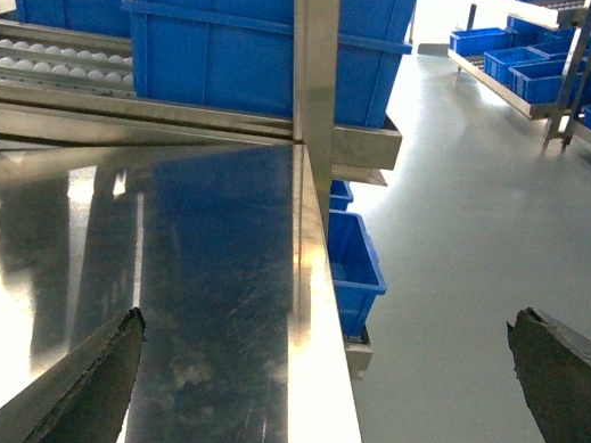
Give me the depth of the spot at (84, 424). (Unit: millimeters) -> 73
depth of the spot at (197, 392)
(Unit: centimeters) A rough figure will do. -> 33
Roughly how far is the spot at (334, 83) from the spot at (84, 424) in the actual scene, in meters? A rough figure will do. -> 0.68
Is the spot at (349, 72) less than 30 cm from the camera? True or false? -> False.
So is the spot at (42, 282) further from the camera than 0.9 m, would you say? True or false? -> False.
